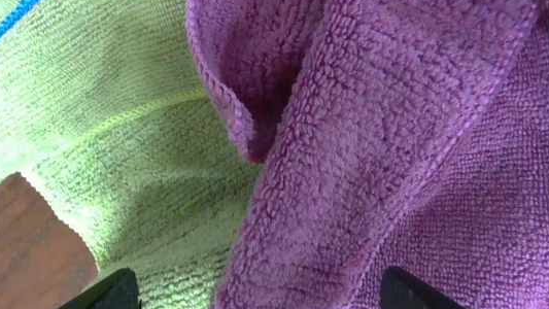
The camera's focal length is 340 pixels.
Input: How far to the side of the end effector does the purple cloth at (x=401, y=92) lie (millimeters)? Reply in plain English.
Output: Best guess: 38 millimeters to the right.
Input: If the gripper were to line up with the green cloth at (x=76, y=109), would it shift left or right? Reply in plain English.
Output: Going by the photo, left.
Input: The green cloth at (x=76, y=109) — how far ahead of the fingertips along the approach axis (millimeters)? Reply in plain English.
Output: About 46 millimeters.
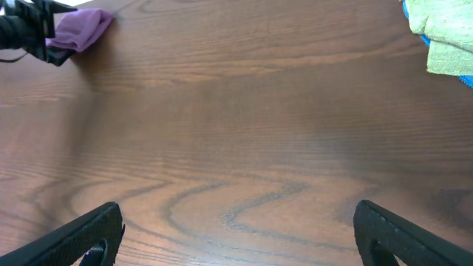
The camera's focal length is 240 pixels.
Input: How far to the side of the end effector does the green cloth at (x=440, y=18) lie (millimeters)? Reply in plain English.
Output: Best guess: 245 millimeters to the right.
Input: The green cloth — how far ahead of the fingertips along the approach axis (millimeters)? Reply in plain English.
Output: About 244 millimeters.
